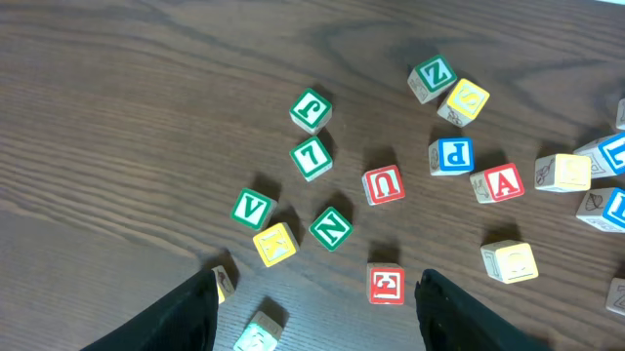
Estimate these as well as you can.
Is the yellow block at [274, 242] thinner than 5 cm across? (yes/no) yes
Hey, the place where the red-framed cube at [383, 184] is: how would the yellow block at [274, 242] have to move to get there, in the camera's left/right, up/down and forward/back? 9.7 cm to the right, 5.1 cm up, 0.2 cm forward
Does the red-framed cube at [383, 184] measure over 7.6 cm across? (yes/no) no
